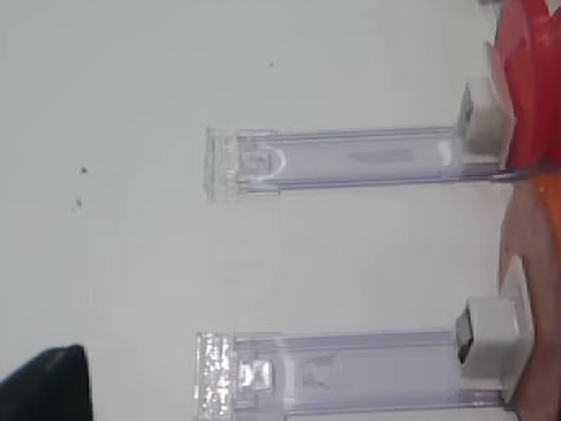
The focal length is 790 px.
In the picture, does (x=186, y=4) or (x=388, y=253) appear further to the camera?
(x=186, y=4)

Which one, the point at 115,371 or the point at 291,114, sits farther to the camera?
the point at 291,114

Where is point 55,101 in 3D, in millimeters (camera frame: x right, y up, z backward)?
(-119, 58, -428)

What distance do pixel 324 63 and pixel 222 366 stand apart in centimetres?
18.1

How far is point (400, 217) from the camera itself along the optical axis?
0.373 metres

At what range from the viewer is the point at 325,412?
0.322 meters

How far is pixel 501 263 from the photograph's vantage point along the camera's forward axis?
1.055ft

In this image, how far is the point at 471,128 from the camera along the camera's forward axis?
36.6cm

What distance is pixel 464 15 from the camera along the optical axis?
44.8cm

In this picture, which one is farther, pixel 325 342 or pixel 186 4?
pixel 186 4

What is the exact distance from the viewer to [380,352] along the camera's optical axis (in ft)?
1.096

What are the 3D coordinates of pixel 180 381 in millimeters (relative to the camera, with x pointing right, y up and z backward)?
(-41, -71, -334)

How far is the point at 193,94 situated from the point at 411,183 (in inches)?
5.04

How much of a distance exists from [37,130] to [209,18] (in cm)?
11.7

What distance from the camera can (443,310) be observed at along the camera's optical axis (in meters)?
0.344

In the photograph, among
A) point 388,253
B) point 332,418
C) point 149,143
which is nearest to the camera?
point 332,418

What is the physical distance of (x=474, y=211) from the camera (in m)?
0.373

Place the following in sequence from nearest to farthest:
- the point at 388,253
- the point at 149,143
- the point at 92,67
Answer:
the point at 388,253 → the point at 149,143 → the point at 92,67

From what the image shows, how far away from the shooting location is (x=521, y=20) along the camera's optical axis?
340 mm

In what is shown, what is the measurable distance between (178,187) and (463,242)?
0.140 meters

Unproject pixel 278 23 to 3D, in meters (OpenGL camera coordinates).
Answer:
(-0.001, 0.107, -0.453)

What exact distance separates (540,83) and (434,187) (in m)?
0.078

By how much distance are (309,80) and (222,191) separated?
0.085 m
